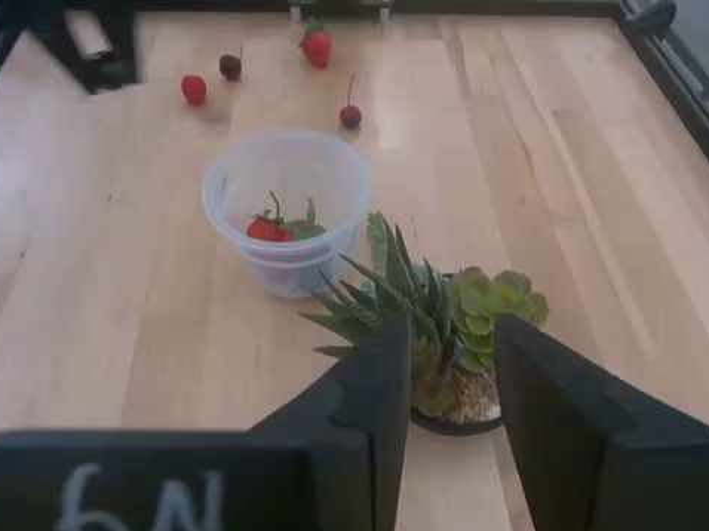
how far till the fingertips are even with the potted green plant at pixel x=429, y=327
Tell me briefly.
Something like 11.9cm.
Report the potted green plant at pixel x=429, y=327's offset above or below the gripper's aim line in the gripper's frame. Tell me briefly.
Move the gripper 5.7cm down.
